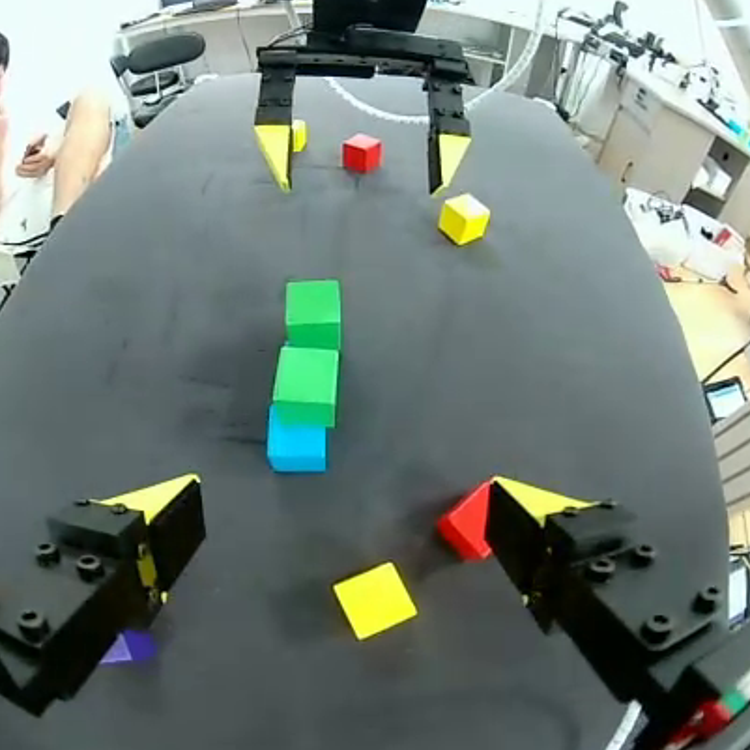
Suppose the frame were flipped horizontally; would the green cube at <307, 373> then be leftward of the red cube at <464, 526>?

no

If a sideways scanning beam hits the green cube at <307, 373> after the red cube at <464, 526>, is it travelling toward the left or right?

left

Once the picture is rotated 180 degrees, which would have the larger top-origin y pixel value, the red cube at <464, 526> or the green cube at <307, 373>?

the green cube

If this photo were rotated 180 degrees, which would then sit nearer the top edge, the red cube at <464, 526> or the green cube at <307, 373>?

the red cube

